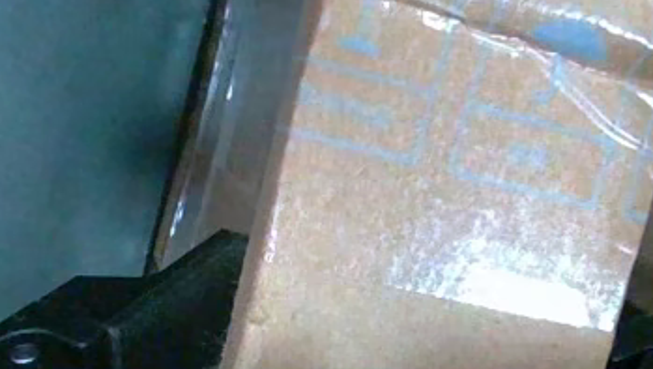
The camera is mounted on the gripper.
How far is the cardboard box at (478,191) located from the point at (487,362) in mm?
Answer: about 25 mm
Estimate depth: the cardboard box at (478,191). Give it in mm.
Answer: about 115 mm
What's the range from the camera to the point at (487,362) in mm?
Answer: about 117 mm
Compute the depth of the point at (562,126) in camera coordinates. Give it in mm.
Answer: about 116 mm
